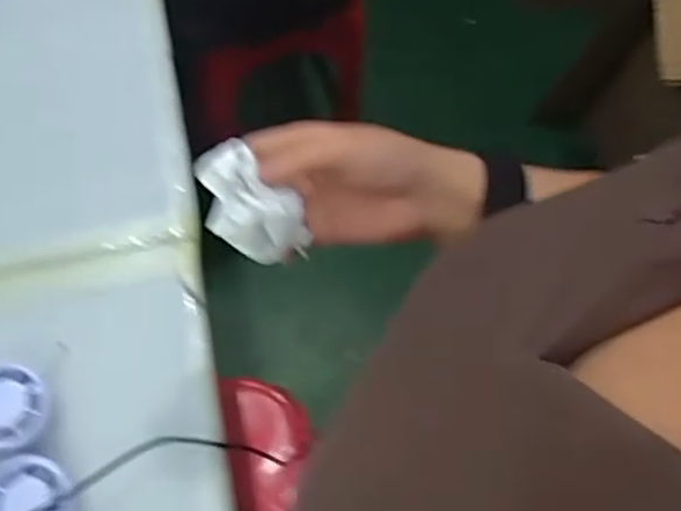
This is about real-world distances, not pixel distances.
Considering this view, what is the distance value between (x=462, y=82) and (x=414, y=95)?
4.36 inches

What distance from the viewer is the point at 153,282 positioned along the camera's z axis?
57.5 centimetres

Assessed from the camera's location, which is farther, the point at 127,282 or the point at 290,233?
the point at 127,282

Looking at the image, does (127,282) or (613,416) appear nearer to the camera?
(613,416)

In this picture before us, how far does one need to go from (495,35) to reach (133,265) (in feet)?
4.137

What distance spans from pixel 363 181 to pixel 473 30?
1.361 metres

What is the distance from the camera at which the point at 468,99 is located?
5.469 feet

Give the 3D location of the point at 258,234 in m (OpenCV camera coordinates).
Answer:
(-0.041, -0.011, 0.353)

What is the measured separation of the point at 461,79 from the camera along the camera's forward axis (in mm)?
1654

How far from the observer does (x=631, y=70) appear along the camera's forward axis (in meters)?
1.462

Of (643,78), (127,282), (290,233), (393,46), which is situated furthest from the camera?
(393,46)

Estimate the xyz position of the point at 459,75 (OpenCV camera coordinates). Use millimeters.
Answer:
(262, -407, 1651)

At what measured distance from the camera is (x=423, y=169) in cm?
37.6

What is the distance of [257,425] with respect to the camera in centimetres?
78.0

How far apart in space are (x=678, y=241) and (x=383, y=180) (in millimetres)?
181

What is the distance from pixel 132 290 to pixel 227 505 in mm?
179

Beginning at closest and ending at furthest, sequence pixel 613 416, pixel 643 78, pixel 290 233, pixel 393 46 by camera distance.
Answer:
pixel 613 416 < pixel 290 233 < pixel 643 78 < pixel 393 46

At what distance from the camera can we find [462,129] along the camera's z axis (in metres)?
1.692

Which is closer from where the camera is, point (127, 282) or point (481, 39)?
point (127, 282)

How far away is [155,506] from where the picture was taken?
1.699 ft

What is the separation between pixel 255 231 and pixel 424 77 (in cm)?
137.7

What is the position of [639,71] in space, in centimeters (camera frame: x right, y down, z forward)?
(57.2, -36.0, 146.0)

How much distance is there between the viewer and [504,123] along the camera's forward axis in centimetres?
169.0
